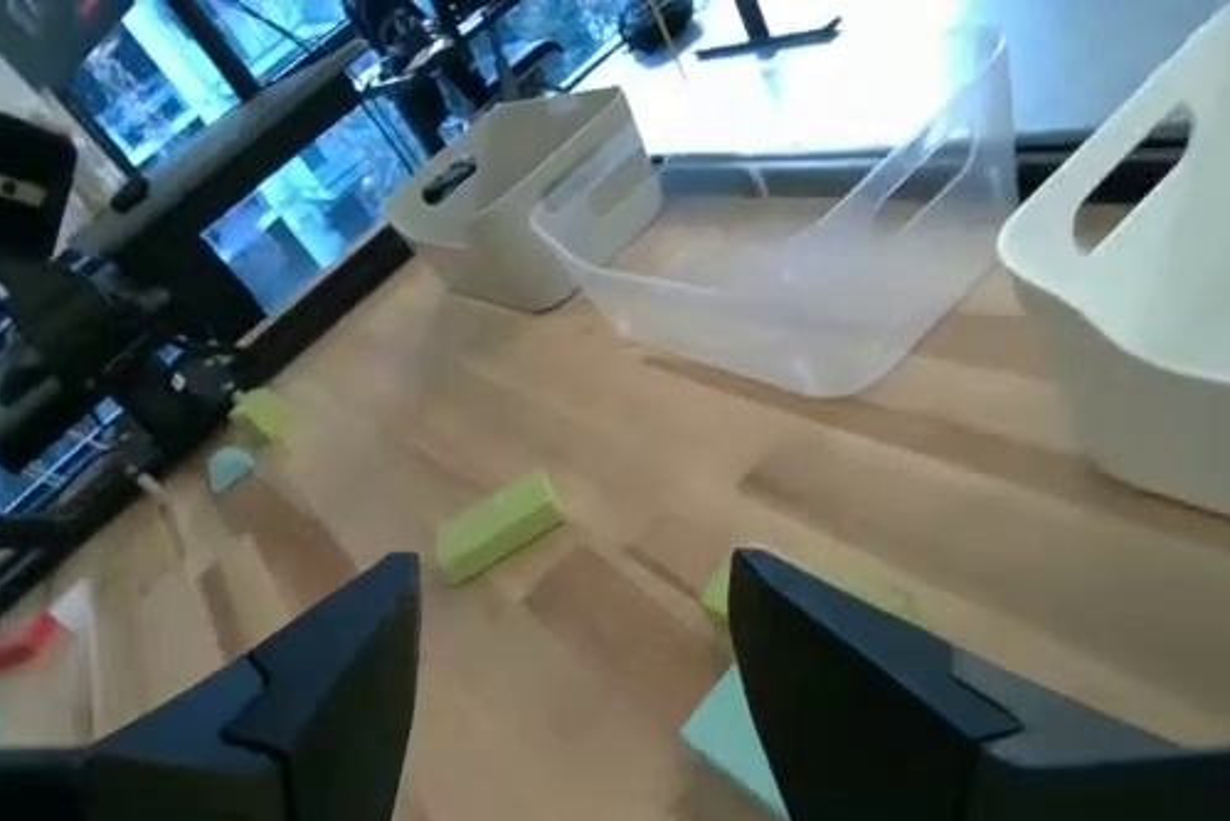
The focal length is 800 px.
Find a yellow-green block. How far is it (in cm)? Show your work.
Position in the image: (518, 514)
Edge pixels: (439, 562), (554, 491)
Size in the image = sqrt((554 - 439)**2 + (562 - 491)**2) = 135 px
Physical size ~ 6.3 cm
Depth = focal length * physical size / size in the image = 800 * 6.3 / 135 = 37.3 cm
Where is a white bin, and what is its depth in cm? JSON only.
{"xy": [1152, 306], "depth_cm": 25.4}
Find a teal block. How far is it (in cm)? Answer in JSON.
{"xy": [720, 728], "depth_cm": 23.5}
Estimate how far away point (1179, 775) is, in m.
0.042
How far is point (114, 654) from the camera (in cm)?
51.7
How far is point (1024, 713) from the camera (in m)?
0.062
